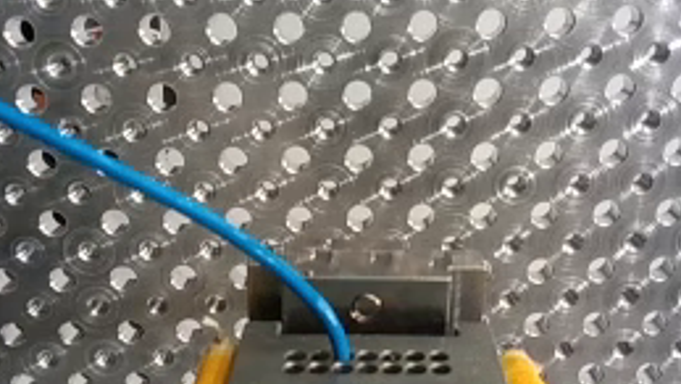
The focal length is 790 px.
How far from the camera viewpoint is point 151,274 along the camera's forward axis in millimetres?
265

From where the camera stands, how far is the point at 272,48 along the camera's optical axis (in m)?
0.24

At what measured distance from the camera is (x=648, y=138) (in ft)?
0.81

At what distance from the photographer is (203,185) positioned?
25.6 cm

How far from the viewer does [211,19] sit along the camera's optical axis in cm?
24.1

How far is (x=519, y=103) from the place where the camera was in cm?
24.6

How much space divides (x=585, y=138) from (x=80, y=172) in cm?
16.0

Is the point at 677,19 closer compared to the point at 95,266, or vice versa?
the point at 677,19

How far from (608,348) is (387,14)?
0.447 feet

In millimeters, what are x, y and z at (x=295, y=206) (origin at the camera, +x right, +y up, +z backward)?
(-14, -5, -257)

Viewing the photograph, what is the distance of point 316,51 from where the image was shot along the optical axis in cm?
24.3

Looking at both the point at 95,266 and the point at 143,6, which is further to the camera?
the point at 95,266

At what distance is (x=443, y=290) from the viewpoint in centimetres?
13.3

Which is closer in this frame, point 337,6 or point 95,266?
point 337,6

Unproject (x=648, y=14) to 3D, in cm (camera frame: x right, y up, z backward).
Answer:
(9.1, 5.2, -23.8)

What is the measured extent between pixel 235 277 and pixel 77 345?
0.201ft

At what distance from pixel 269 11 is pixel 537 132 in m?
0.09
